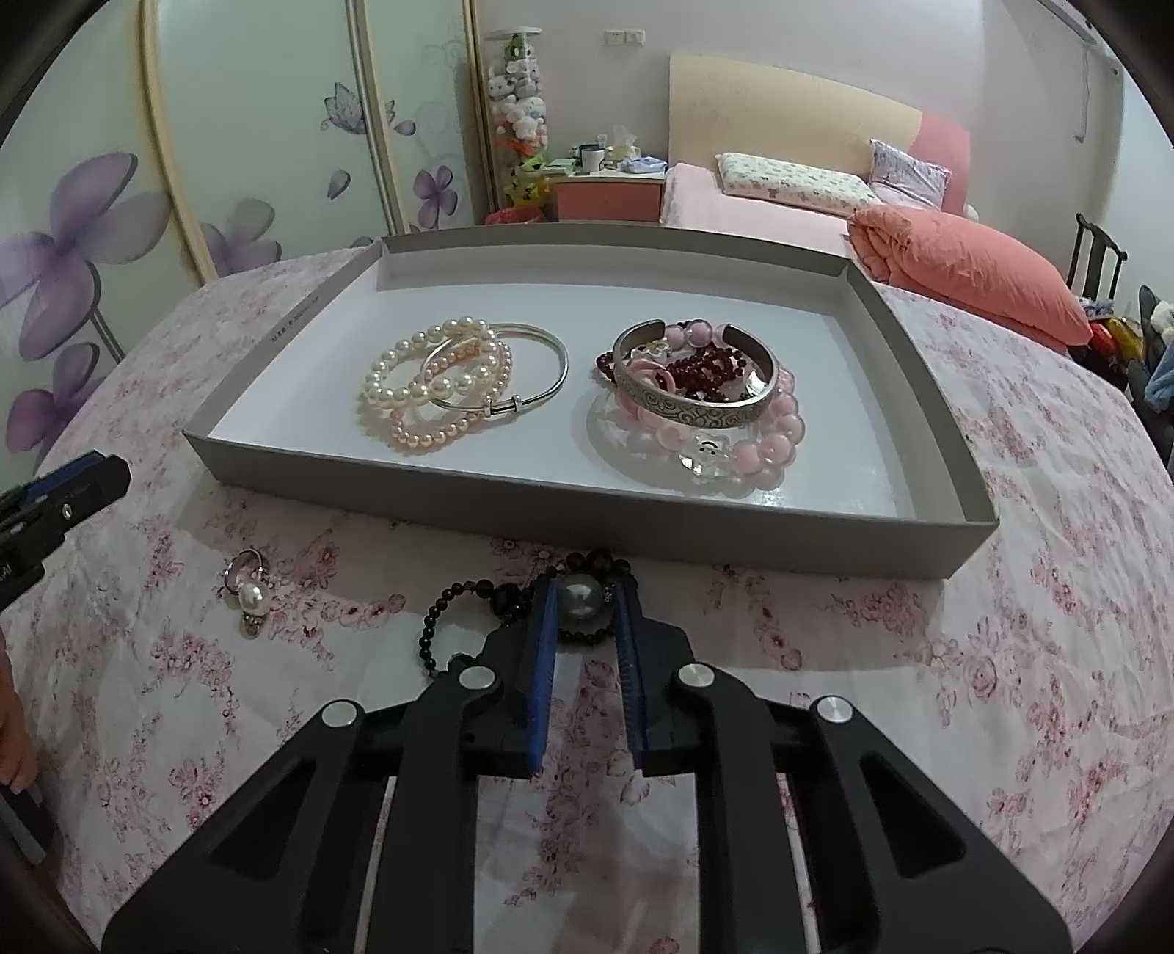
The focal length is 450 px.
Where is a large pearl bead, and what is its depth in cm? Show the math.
Location: (580, 594)
Endpoints: (581, 574), (581, 621)
Apparent span = 621 - 574 = 47 px
True span ~ 1.3 cm
Depth = focal length * true span / apparent span = 450 * 1.3 / 47 = 12.4 cm
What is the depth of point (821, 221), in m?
1.216
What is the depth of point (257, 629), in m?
0.124
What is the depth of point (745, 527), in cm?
11.6
